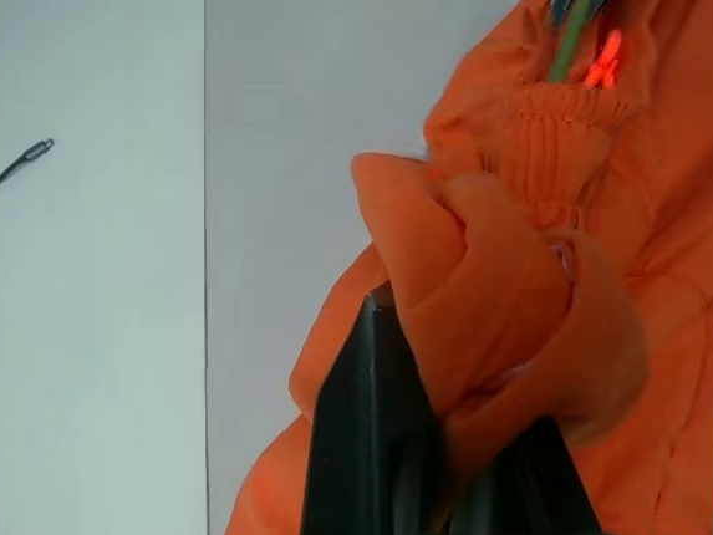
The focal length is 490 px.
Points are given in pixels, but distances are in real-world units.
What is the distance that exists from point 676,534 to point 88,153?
18.23 inches

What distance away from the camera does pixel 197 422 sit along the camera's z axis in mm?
283

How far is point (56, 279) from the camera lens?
380 millimetres

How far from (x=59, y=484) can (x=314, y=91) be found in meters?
0.304

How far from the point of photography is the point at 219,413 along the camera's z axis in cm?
27.9

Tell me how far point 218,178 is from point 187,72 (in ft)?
0.400

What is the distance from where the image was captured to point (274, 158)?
0.331m

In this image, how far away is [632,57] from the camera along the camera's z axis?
19.6 cm

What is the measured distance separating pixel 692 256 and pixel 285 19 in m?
0.327

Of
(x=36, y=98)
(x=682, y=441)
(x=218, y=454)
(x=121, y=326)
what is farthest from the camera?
(x=36, y=98)

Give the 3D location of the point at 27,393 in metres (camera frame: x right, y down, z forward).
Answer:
(-0.234, 0.090, 0.349)

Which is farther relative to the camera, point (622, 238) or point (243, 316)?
point (243, 316)

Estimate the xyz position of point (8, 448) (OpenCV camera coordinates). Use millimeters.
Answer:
(-241, 125, 338)

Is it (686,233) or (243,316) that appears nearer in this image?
(686,233)

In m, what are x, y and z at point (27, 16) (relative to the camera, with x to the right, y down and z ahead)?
(-0.377, -0.288, 0.564)

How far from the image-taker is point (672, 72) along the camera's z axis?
200 millimetres

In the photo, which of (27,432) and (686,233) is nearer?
(686,233)

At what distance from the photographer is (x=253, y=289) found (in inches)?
11.77

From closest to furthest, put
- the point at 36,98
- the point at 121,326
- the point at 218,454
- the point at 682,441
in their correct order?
the point at 682,441, the point at 218,454, the point at 121,326, the point at 36,98

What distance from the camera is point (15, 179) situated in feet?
1.485

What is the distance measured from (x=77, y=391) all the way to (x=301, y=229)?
0.623 feet

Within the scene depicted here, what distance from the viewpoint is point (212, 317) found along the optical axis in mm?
304
